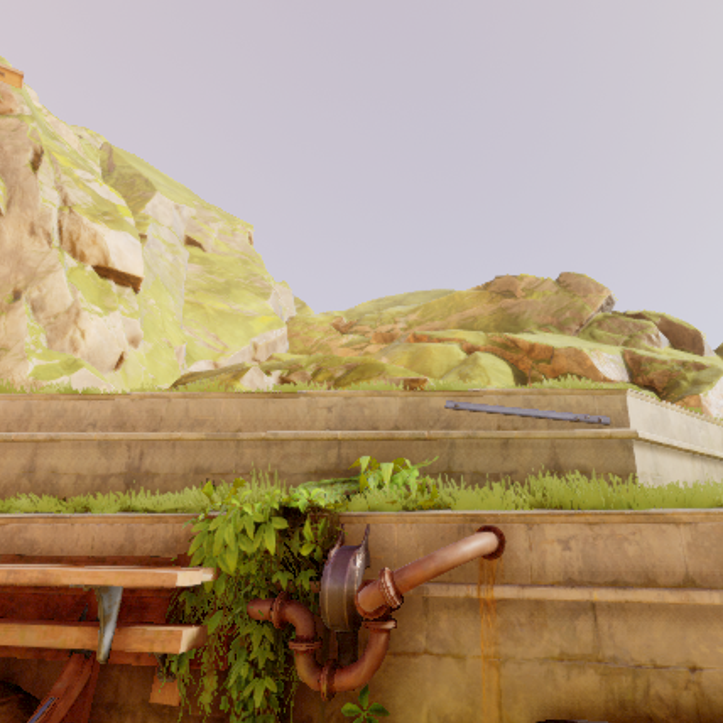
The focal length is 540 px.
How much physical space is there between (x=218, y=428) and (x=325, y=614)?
3.36 meters

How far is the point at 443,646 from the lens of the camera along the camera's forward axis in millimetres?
4360

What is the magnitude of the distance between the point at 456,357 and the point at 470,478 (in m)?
8.60

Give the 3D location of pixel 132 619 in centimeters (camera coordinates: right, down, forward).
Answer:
(-196, 223, 530)

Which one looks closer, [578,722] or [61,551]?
[578,722]

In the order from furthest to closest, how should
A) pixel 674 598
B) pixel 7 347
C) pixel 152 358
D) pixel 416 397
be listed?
pixel 152 358, pixel 7 347, pixel 416 397, pixel 674 598

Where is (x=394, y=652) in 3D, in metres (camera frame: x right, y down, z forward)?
(0.30, 2.25, 4.48)

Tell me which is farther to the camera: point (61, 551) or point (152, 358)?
point (152, 358)

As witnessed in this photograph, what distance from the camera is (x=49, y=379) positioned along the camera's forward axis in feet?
35.8

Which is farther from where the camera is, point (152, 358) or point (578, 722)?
point (152, 358)

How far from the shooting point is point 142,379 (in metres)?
13.3

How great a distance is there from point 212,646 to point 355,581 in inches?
53.1

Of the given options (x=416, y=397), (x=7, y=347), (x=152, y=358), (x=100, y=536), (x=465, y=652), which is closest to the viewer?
(x=465, y=652)

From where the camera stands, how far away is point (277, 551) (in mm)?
4909

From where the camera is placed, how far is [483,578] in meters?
4.39

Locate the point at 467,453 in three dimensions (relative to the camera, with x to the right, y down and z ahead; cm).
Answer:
(131, 109, 657)

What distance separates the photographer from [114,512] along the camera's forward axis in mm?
6320

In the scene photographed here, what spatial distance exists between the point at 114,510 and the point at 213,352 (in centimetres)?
1076

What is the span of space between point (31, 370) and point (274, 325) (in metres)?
8.73

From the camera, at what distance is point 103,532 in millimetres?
5744

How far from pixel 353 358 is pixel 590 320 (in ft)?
32.2

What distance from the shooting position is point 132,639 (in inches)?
186

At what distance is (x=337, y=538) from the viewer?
193 inches
